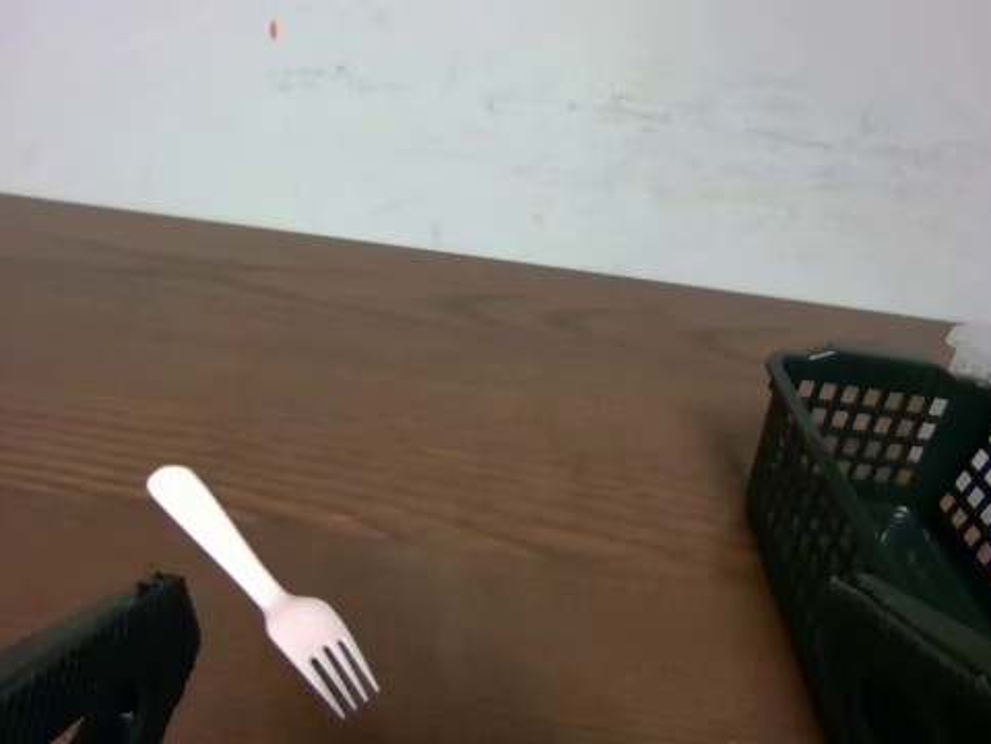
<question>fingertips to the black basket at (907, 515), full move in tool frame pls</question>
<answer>right by 22.8 cm / down by 16.2 cm / forward by 22.8 cm</answer>
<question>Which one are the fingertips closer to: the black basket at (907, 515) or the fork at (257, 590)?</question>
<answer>the fork</answer>
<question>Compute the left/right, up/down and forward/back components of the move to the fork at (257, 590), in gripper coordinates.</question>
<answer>left by 10.2 cm / down by 13.5 cm / forward by 14.2 cm</answer>
